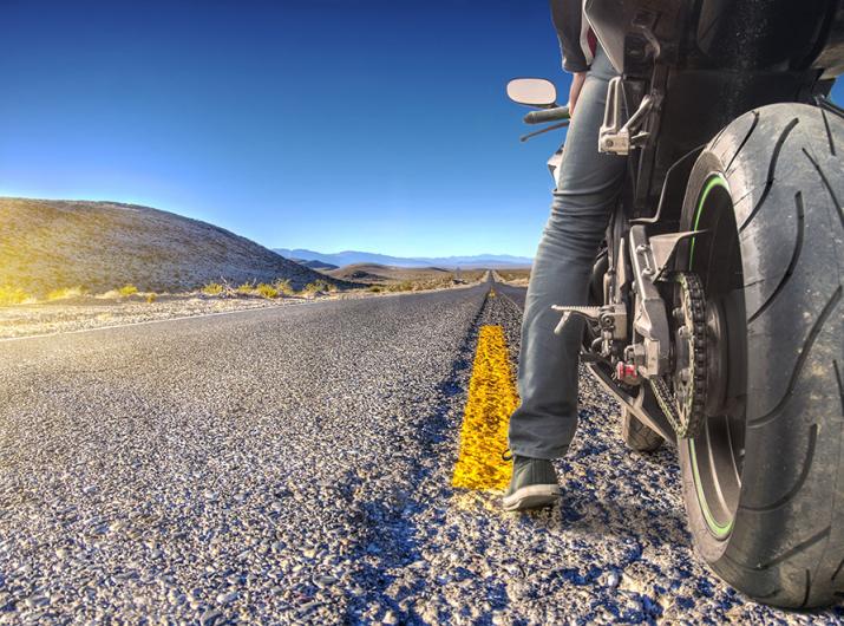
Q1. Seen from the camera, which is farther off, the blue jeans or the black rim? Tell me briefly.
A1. the blue jeans

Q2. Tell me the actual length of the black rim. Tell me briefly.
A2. around 0.52 metres

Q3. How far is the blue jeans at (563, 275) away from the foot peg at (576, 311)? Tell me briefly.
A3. Best guess: 0.10 metres.

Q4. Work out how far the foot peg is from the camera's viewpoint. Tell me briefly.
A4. Depth: 1.25 metres.

